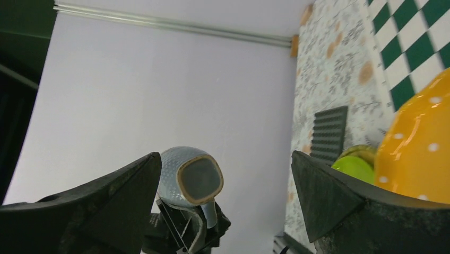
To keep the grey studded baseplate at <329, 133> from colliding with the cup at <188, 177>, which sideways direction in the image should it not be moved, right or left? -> left
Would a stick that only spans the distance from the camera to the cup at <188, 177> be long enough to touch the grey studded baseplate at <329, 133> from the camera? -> no
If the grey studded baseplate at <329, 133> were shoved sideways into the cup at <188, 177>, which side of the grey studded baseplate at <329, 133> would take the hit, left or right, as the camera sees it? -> left
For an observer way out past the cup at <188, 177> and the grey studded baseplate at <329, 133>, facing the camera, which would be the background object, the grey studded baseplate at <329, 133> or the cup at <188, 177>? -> the cup
